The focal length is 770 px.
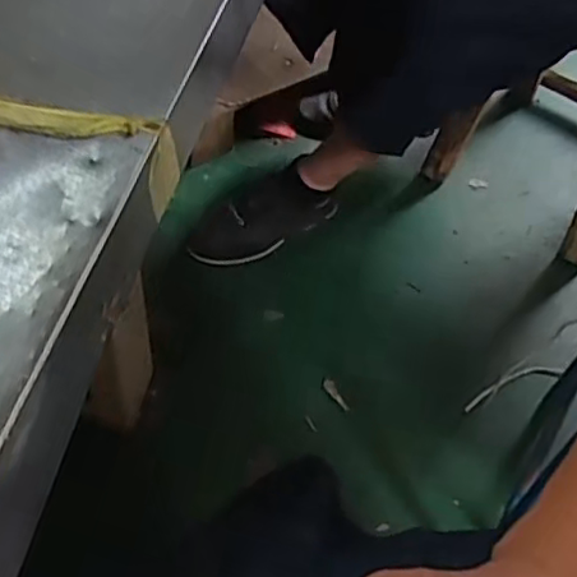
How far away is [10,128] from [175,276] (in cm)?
76.1

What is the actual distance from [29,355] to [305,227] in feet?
3.021

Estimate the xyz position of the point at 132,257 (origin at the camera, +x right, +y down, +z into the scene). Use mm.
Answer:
(-86, -17, 423)

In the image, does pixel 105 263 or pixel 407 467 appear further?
pixel 407 467

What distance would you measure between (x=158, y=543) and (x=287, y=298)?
42.6 centimetres

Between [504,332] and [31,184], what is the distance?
0.944 metres

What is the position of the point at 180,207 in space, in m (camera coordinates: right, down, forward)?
(-0.179, -0.135, 1.272)

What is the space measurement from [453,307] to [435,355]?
3.84 inches

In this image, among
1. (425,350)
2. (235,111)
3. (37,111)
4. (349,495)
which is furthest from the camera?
(235,111)

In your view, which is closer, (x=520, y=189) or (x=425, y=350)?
(x=425, y=350)

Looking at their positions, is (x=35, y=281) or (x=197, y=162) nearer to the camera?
(x=35, y=281)

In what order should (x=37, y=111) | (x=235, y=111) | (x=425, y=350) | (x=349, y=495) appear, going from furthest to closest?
(x=235, y=111) > (x=425, y=350) > (x=349, y=495) > (x=37, y=111)

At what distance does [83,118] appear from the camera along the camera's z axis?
1.450ft

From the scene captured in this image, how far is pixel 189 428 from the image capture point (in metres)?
1.055

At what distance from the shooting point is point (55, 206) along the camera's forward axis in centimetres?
40.9

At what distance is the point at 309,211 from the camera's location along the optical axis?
50.14 inches

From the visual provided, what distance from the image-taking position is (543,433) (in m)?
1.072

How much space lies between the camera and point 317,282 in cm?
121.8

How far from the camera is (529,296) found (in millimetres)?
1279

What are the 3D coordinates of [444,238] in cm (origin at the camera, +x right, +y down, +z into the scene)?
(26.7, -8.8, 132.8)

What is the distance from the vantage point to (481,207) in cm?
137.5

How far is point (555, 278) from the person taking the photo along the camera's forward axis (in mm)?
1295

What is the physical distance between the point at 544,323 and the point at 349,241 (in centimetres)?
33.1
